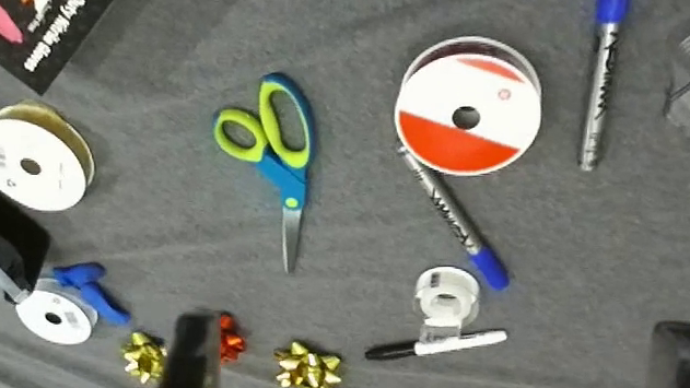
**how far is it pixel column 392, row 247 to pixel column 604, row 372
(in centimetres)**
approx. 24.8 cm

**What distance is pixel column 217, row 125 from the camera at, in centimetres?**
approx. 65.1 cm

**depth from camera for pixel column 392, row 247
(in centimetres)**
approx. 71.5 cm

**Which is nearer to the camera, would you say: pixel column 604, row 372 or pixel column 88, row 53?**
pixel column 88, row 53

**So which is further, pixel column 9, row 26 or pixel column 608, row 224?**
pixel column 608, row 224

